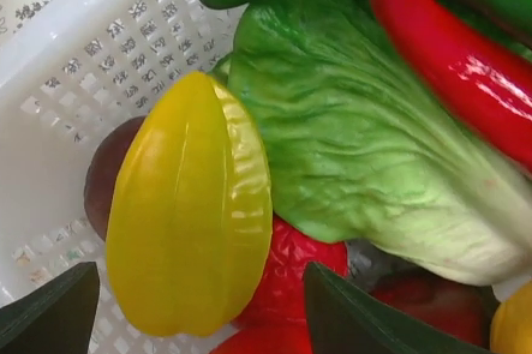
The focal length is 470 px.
**Question:** which direction does the white tray located at (0, 161) need to be dragged to reach the yellow starfruit, right or left?
**Answer:** right

**Question:** left or right: which way does the white tray located at (0, 161) go to reach the red chili?
**Answer:** right

**Question:** Would the yellow starfruit turn out narrow enough for fingers spreading to 1 inch? Return a boolean.
**Answer:** false

